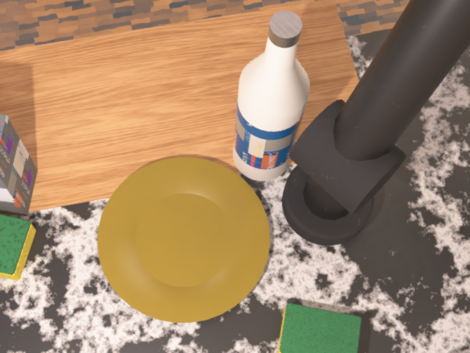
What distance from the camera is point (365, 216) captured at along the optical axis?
88.8 centimetres

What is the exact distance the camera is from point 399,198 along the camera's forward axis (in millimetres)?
936

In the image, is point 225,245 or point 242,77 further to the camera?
point 225,245

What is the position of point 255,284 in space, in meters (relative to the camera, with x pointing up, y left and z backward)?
(-0.129, -0.024, -0.872)

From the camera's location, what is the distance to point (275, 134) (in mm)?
805

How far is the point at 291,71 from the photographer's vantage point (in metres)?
0.729

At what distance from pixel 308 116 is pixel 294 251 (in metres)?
0.188

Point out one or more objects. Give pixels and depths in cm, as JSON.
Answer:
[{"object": "bottle", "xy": [271, 102], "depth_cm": 75.1}]

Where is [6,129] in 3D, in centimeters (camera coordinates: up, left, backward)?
(5.1, 24.7, -78.7)

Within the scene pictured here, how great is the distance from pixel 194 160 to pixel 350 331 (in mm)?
285

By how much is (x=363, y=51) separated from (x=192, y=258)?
0.378 m

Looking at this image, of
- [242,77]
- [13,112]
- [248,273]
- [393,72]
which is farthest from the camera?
[13,112]

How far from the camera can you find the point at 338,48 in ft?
3.326

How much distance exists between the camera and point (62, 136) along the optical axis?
94.9 centimetres

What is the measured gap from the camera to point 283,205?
912 millimetres

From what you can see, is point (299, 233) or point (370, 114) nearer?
point (370, 114)

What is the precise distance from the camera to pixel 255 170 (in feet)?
2.982

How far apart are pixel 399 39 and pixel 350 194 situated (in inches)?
6.98
